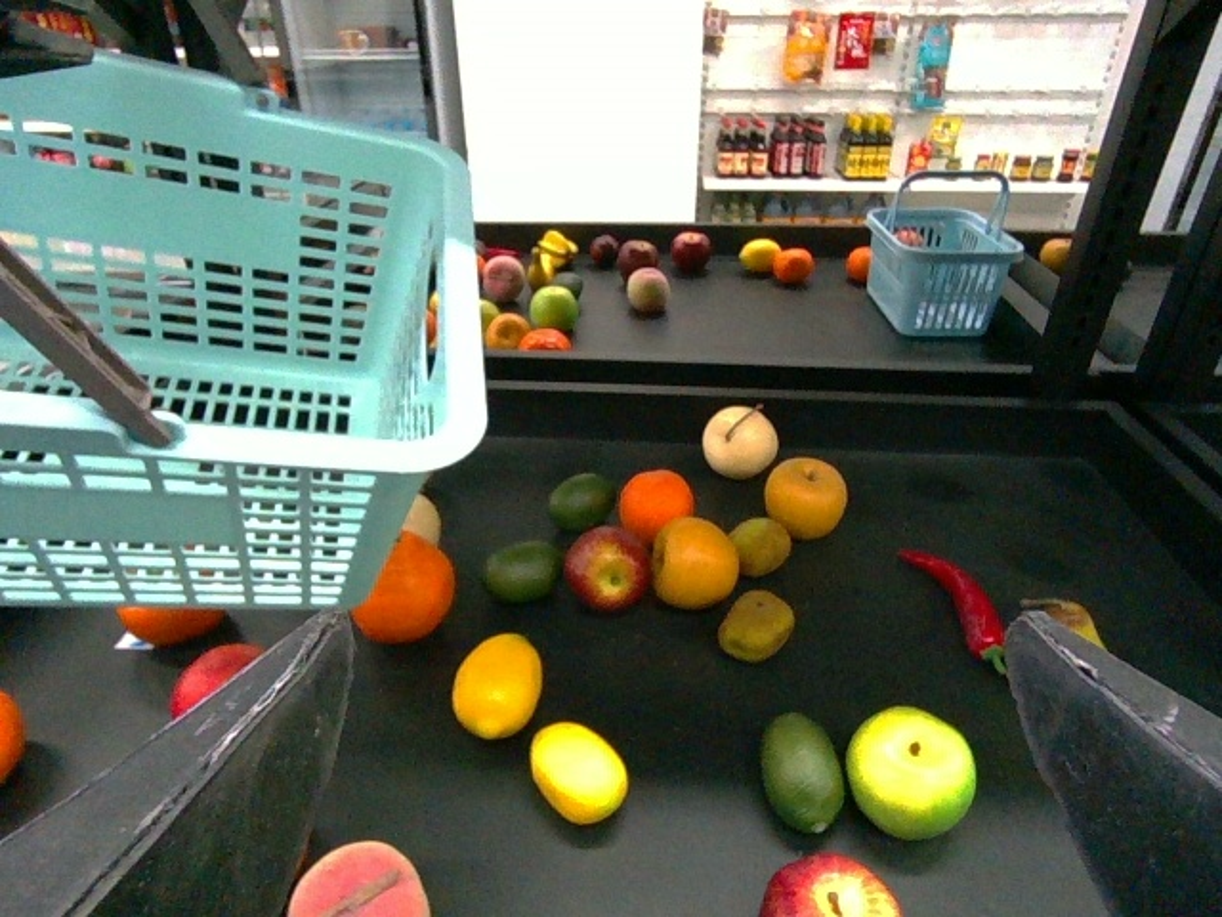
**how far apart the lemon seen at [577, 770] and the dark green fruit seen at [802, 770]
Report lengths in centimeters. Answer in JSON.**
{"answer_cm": 15.6}

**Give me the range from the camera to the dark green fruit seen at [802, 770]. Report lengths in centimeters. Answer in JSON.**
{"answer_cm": 52.4}

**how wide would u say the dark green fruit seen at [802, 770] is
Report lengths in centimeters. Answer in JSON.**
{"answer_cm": 5.7}

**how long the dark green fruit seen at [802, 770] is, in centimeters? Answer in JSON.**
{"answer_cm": 8.0}

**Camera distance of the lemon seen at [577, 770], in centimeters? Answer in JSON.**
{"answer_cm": 53.0}

